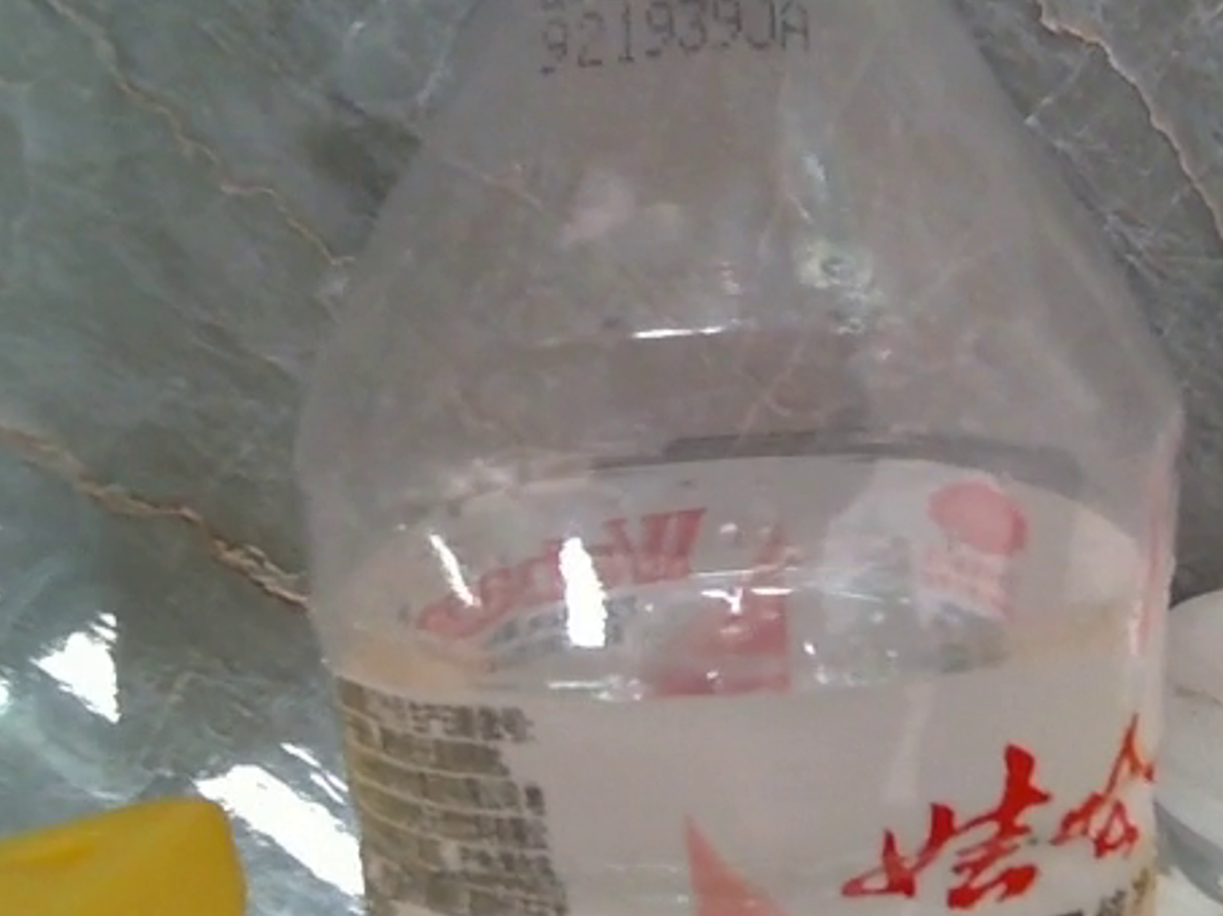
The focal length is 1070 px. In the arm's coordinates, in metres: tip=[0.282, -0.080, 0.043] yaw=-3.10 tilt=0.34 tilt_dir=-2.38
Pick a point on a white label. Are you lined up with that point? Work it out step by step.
White label: pixel (800, 874)
Spot straight below the gripper: (732, 852)
Error right in the picture ~ -0.001 m
Error up in the picture ~ 0.015 m, after correcting for the viewing angle (in raw pixels, the point is below the landing spot)
Picture right, in the arm's axes = (cos(yaw), sin(yaw)) = (cos(-3.10), sin(-3.10)) = (-0.999, -0.042)
Picture up, in the arm's axes = (-sin(yaw), cos(yaw)) = (0.042, -0.999)
Move = error right * picture right + error up * picture up = -0.001 * (-0.999, -0.042) + 0.015 * (0.042, -0.999) = (0.002, -0.015) m
Goal = tip + move = (0.282, -0.080) + (0.002, -0.015) = (0.284, -0.095) m
Length of the move = sqrt(0.002**2 + (-0.015)**2) = 0.015 m
Lined up (within 0.02 m)? 0.015 < 0.02, so yes
